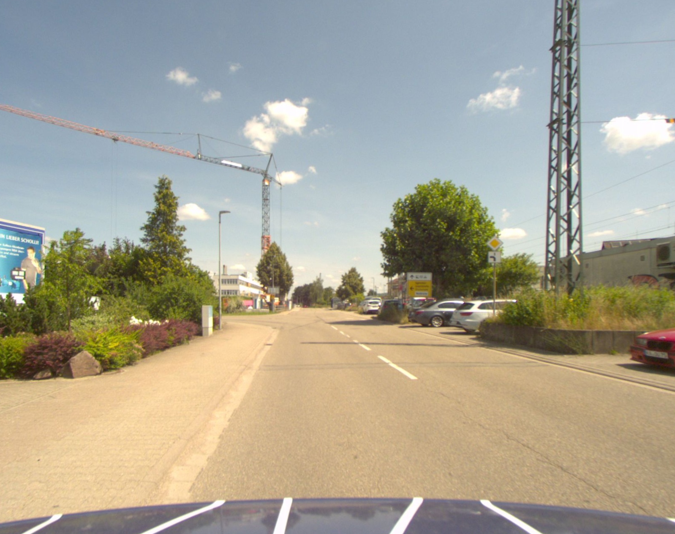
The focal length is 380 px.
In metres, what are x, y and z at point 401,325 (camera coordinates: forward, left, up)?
(23.57, -3.67, -3.56)

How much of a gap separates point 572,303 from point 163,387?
1201 cm

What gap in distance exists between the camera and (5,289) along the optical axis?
1869 cm

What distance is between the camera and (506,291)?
2702 cm

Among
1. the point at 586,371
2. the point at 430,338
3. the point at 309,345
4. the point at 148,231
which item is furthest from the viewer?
the point at 148,231

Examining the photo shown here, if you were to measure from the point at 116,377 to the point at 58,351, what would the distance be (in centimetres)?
132

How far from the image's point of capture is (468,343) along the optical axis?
1419 centimetres

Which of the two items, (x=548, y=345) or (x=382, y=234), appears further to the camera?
(x=382, y=234)

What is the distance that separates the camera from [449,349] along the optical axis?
522 inches

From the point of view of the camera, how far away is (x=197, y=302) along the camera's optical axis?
55.7 ft

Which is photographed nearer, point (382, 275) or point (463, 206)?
point (463, 206)

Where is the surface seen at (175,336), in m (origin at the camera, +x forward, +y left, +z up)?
(12.49, 5.63, -2.38)

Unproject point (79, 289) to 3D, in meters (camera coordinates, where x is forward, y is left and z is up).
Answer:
(11.25, 8.23, -0.70)

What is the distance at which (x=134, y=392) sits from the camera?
21.8 ft

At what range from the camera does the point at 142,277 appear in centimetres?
2134

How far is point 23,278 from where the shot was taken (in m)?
19.8

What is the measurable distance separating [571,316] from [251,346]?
31.6ft

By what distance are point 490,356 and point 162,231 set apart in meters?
17.9

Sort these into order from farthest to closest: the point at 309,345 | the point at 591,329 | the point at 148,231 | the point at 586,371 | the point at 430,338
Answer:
the point at 148,231 > the point at 430,338 > the point at 309,345 > the point at 591,329 > the point at 586,371

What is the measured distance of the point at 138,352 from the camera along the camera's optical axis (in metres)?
8.57

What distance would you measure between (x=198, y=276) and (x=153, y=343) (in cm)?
1302

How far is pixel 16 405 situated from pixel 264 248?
70376mm
